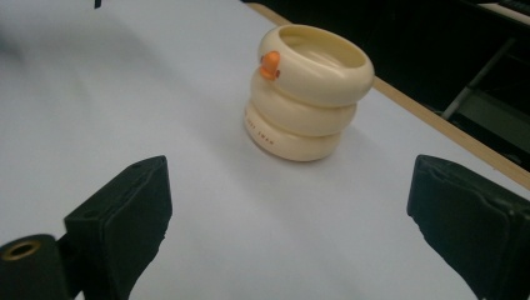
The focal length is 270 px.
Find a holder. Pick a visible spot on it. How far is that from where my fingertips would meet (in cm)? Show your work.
Where the fingertips would meet: at (286, 165), depth ~ 11.2 cm
Holder: at (306, 94), depth ~ 21.1 cm
Ahead = object depth - fingertip depth = 21.1 - 11.2 = 9.9 cm
Right of the fingertips ~ 2.4 cm
Down from the fingertips ~ -5.0 cm
Total distance = sqrt(ahead**2 + right**2 + down**2) = sqrt(9.9**2 + 2.4**2 + (-5.0)**2) = 11.3 cm
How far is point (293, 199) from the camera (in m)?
0.233
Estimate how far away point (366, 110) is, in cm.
37.5
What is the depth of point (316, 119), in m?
0.226
